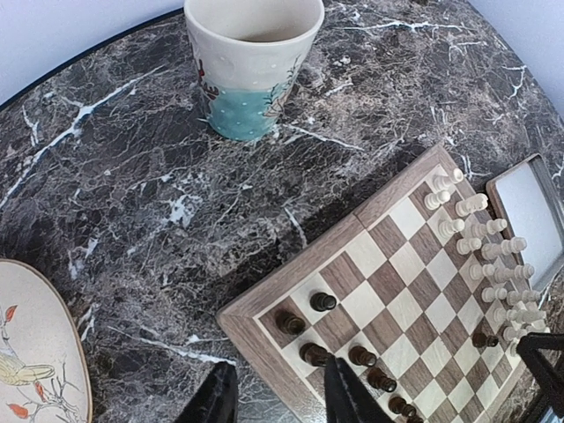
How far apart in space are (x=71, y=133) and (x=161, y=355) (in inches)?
9.45

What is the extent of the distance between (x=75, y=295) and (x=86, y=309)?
1.7cm

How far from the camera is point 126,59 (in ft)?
0.97

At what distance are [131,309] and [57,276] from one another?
82mm

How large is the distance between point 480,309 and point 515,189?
7.74 inches

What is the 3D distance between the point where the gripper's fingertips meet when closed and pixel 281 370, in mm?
136

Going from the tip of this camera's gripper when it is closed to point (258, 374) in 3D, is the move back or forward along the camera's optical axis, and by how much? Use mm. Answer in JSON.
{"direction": "forward", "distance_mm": 115}

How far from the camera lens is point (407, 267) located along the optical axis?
0.25 meters

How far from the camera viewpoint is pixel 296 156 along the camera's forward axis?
11.43 inches

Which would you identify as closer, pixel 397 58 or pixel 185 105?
pixel 185 105

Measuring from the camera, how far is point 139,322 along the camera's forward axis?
0.23 m

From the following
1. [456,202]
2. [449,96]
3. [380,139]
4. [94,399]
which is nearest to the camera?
[94,399]

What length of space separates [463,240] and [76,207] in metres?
0.38

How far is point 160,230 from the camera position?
25.4cm

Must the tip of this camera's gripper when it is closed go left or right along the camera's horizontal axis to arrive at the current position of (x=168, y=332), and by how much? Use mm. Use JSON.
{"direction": "left", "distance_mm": 92}

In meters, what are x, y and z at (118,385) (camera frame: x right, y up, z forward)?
(-0.138, -0.153, 0.213)

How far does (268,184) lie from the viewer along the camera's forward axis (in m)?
0.28

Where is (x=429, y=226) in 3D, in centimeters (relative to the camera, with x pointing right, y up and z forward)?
(14.8, -1.3, 26.4)

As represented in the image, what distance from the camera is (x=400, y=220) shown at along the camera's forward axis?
0.854ft

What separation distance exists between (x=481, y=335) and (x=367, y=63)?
0.34m

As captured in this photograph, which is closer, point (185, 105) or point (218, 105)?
point (218, 105)

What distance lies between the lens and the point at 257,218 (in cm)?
26.9

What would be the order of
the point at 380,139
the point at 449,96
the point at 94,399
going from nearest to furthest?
the point at 94,399 < the point at 380,139 < the point at 449,96

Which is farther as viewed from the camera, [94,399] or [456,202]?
[456,202]

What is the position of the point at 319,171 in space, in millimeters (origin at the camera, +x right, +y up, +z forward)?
(43, 40, 290)

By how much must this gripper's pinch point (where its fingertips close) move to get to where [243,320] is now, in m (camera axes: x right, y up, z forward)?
(-0.026, -0.027, 0.125)

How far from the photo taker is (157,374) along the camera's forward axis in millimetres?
221
